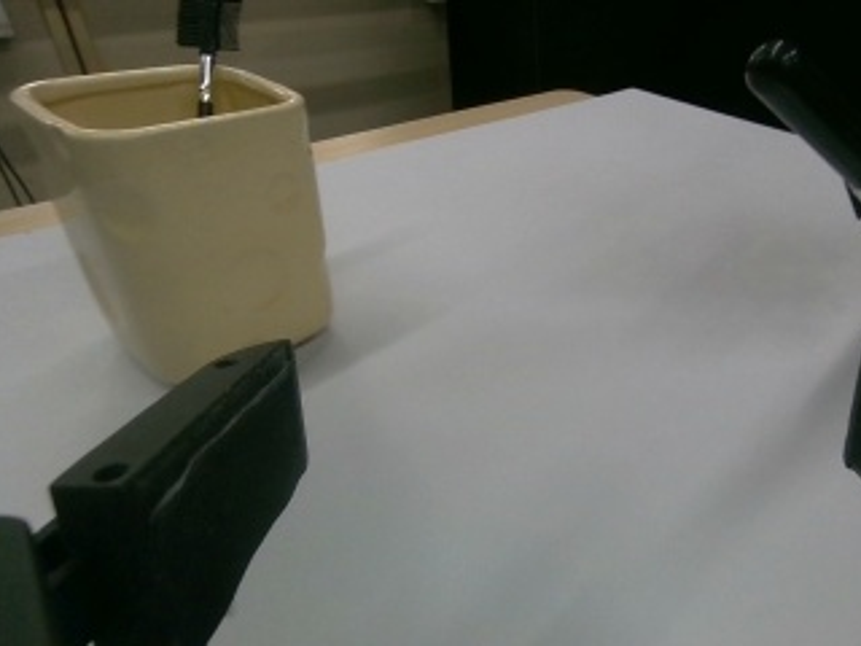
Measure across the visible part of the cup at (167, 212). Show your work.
Physical size ~ 9.5 cm
Endpoints: (71, 243), (312, 166)
Size in pixels = sqrt((312 - 71)**2 + (243 - 166)**2) = 253 px
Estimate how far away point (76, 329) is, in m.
0.272
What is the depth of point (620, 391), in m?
0.260
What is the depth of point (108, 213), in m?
0.190
